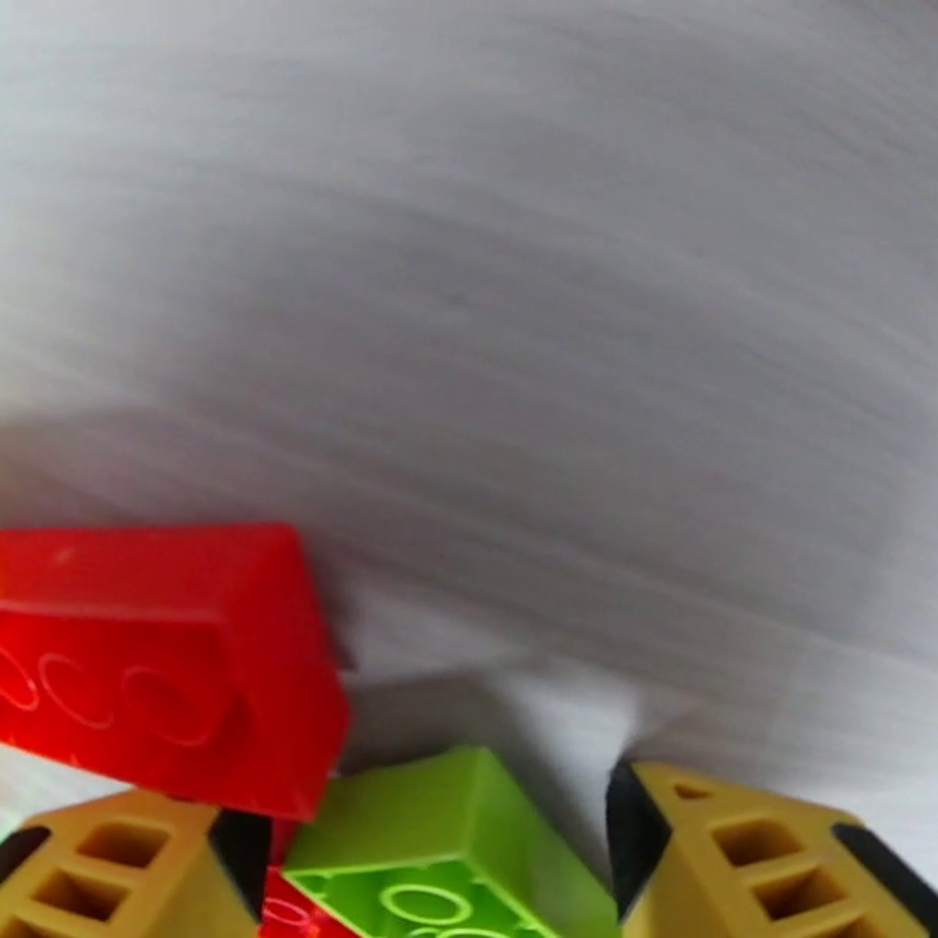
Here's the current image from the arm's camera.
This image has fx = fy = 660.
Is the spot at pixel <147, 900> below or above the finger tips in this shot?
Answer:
Below.
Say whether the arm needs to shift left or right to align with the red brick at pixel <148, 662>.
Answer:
Left.
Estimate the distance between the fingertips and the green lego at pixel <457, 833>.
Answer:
17 mm.
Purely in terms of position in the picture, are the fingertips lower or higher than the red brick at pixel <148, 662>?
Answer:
Lower.
